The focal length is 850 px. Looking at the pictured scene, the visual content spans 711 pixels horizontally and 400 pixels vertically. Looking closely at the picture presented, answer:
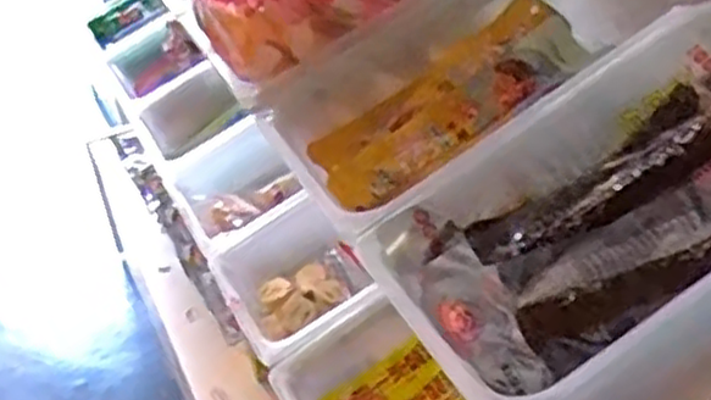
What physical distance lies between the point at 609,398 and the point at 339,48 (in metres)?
0.385

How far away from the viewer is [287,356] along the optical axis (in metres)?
0.889

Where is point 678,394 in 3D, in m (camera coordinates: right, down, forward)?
(0.176, 0.106, 0.456)

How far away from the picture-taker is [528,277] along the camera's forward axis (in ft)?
1.668

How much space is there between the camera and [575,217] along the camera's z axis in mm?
540

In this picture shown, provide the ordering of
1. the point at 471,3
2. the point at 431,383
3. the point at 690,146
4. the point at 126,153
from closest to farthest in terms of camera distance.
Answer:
the point at 690,146, the point at 471,3, the point at 431,383, the point at 126,153

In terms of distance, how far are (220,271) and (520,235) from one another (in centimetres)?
55.8

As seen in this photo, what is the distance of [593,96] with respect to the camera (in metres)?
0.586

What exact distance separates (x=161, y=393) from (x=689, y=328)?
1.281 m

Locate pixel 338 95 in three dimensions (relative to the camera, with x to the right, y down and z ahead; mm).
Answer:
(-14, -89, 732)

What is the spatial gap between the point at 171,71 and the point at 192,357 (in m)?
0.433

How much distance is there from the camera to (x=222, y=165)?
1.138 meters

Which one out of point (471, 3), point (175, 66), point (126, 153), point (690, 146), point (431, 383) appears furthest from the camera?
point (126, 153)

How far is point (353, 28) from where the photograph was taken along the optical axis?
727 millimetres

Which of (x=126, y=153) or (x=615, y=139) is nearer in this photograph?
(x=615, y=139)

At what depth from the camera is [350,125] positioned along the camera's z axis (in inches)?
29.19

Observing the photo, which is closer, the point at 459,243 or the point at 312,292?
the point at 459,243

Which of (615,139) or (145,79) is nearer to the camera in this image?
(615,139)

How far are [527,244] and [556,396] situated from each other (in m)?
0.119

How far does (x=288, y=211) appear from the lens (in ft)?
3.319

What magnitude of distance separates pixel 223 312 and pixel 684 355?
947 mm

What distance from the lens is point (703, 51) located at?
583 mm

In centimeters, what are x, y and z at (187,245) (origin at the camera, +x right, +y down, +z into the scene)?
(-27.3, 7.5, 139.5)
